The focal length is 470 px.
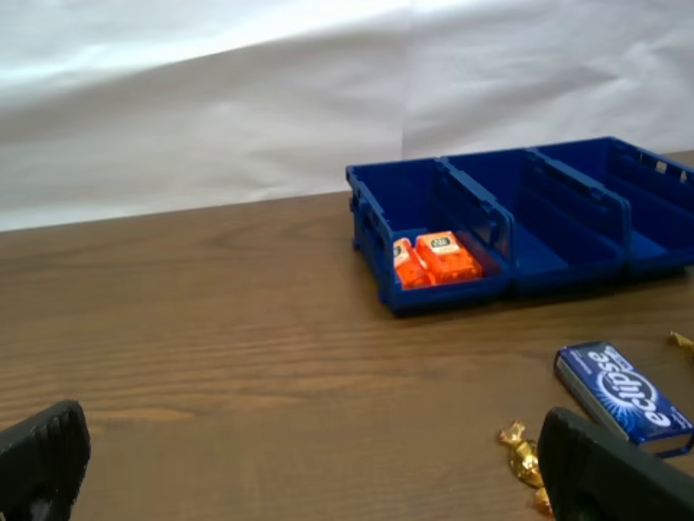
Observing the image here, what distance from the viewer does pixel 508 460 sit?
0.286 metres

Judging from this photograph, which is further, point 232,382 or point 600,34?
point 600,34

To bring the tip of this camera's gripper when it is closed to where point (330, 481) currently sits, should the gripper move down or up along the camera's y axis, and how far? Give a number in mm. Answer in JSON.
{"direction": "down", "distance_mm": 93}

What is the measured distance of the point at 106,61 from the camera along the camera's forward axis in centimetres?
50.1

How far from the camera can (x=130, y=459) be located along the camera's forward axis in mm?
284

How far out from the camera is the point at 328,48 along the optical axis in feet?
1.753

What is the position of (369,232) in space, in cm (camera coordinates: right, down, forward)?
(1.9, -2.6, 43.4)

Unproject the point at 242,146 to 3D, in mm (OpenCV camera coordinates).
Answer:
(-131, -141, 574)

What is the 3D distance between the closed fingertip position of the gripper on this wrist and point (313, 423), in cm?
22.7

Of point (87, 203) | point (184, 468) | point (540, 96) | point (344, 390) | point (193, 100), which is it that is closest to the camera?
point (184, 468)

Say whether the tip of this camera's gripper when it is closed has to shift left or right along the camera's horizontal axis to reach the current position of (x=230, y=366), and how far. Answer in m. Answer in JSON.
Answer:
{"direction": "left", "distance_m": 0.082}

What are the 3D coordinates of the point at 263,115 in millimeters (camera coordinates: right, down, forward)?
(-101, -175, 559)

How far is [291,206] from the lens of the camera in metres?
0.605

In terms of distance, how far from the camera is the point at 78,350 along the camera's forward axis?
0.371 metres

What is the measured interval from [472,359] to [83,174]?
0.499m

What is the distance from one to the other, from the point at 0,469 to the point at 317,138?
549 millimetres

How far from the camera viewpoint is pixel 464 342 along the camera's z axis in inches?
14.85

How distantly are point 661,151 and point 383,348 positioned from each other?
0.587 m

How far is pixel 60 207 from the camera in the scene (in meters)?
0.570

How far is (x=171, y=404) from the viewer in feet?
1.061

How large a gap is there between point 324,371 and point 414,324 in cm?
9.1

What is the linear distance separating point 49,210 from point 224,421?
43.3 cm

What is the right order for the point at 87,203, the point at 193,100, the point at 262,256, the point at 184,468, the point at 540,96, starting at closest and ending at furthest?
the point at 184,468 < the point at 262,256 < the point at 193,100 < the point at 87,203 < the point at 540,96

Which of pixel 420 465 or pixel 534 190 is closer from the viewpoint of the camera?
pixel 420 465

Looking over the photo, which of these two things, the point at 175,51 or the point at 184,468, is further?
the point at 175,51

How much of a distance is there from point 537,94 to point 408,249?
0.334 metres

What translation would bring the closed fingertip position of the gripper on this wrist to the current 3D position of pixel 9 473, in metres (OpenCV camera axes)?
(-0.047, 0.000, -0.024)
